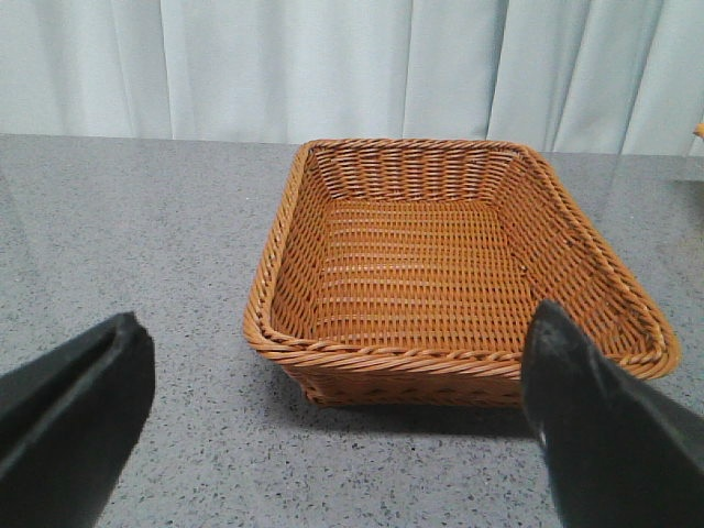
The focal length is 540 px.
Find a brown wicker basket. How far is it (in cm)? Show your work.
Location: (281, 248)
Edge pixels: (258, 271), (632, 273)
Size in pixels = √((632 − 258)² + (273 − 271)²) = 374 px
Actual size ≈ 24.1 cm
Distance = focal length × actual size ÷ size in pixels = 540 × 24.1 ÷ 374 = 34.8 cm
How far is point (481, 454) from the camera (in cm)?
30.5
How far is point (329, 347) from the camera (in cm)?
27.9
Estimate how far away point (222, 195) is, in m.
0.593
